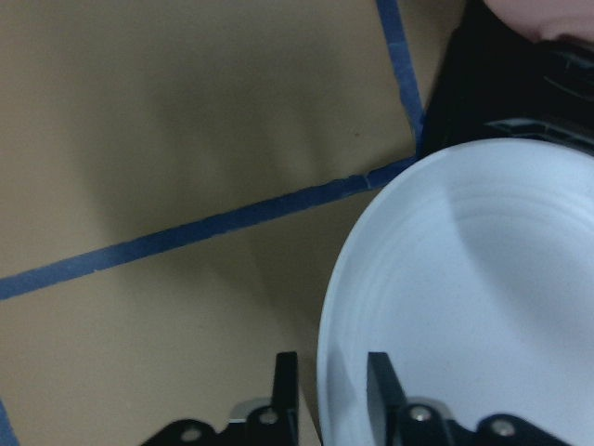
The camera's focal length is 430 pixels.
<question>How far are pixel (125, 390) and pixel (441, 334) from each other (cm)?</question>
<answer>15.3 centimeters.</answer>
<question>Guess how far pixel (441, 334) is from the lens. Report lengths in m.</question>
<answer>0.200 meters.</answer>
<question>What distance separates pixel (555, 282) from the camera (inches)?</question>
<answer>8.1 inches.</answer>
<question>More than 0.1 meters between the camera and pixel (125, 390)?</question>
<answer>Yes.</answer>
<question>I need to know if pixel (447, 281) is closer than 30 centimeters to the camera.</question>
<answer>Yes.</answer>
